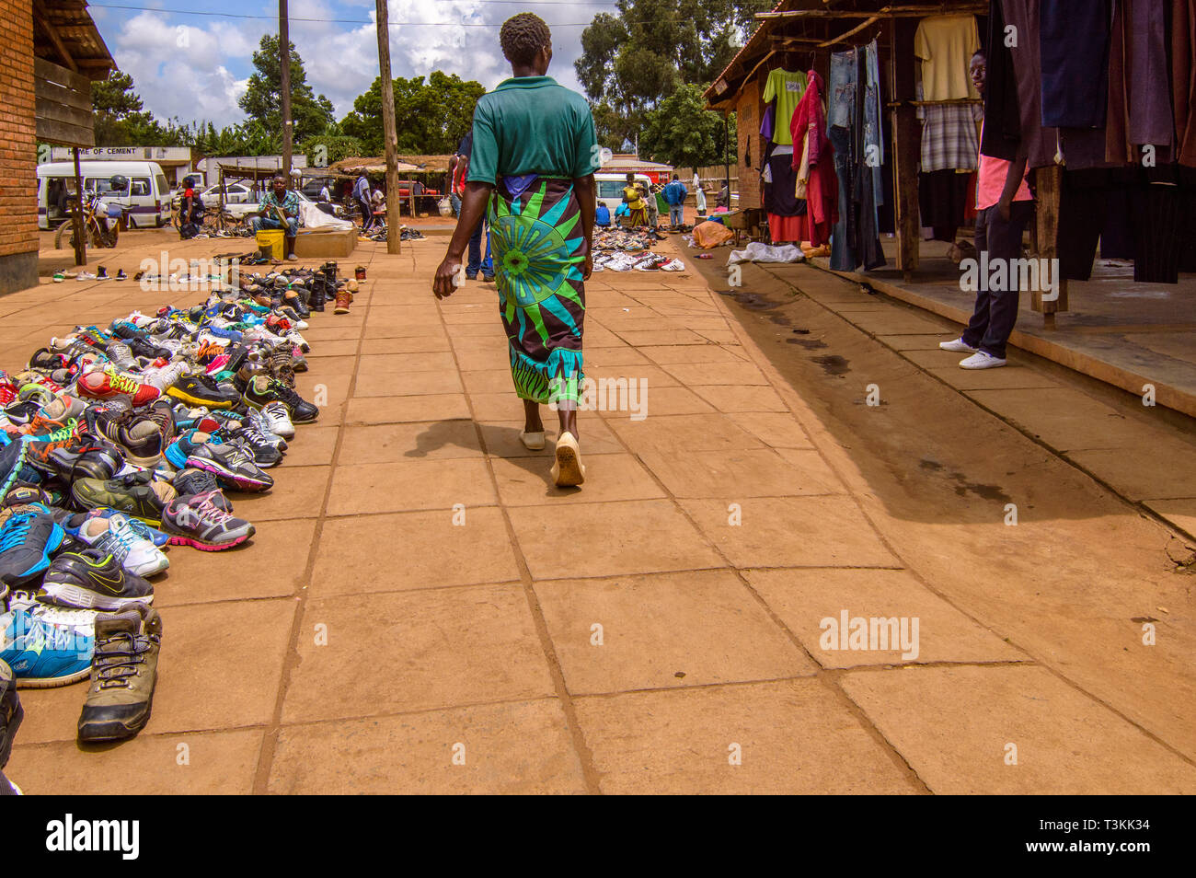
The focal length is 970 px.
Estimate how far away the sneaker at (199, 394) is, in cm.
527.0
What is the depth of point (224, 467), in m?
4.11
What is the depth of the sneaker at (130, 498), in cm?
365.2
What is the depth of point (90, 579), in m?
2.98
